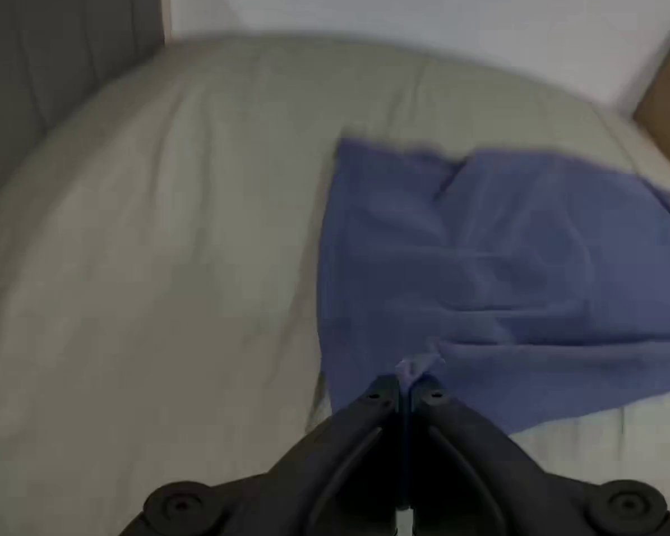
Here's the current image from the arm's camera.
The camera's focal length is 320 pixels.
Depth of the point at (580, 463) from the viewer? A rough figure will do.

6 in.

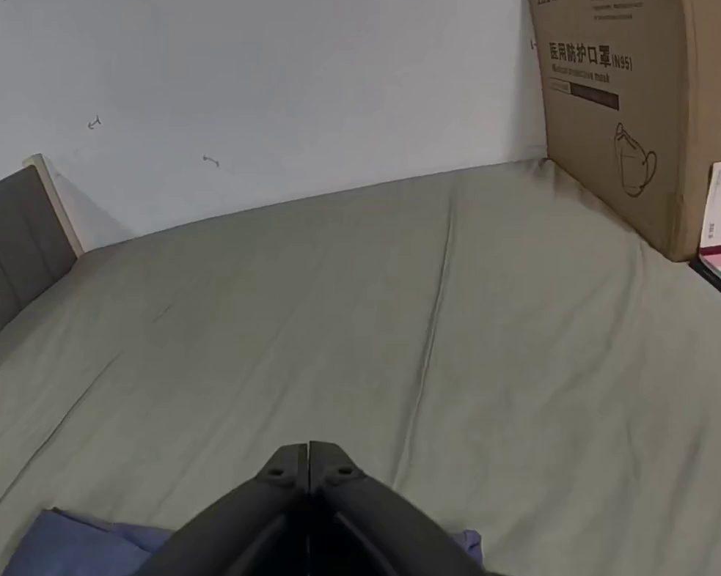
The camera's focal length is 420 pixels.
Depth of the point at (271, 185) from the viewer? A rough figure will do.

44 in.

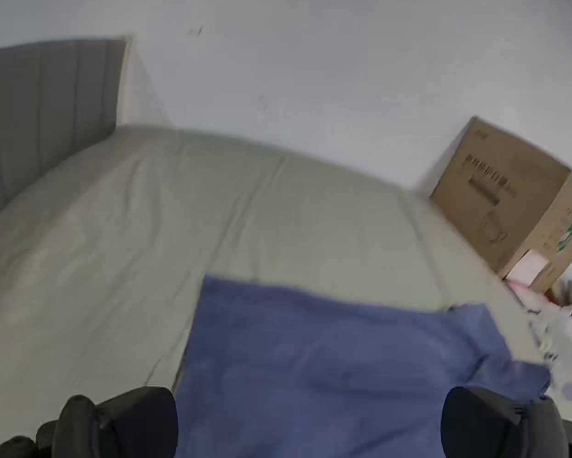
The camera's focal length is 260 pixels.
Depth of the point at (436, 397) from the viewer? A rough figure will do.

11 in.

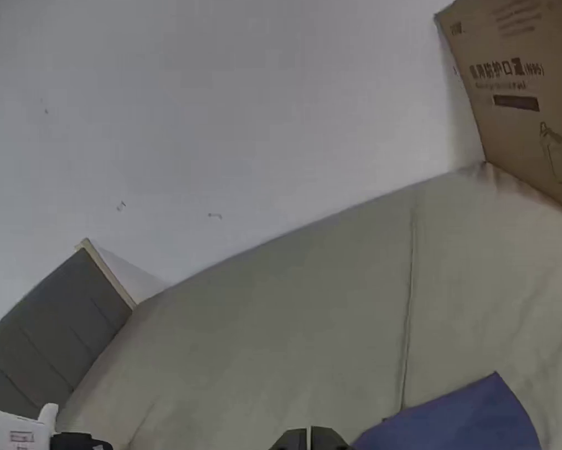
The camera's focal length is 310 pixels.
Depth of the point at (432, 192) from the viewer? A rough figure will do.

33 in.

